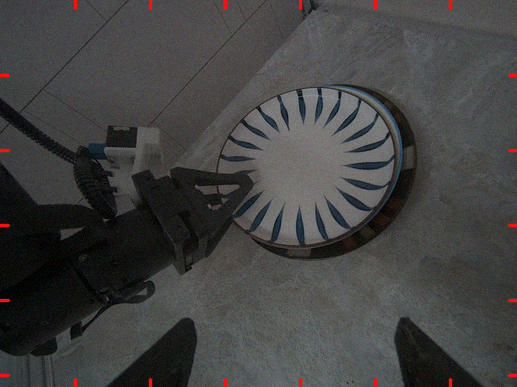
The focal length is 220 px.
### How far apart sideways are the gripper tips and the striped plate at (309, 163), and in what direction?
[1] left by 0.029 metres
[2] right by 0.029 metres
2

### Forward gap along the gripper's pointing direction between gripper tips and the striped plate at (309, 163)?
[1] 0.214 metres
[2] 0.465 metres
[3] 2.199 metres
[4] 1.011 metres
1

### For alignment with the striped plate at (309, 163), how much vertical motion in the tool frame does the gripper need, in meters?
Up by 0.004 metres

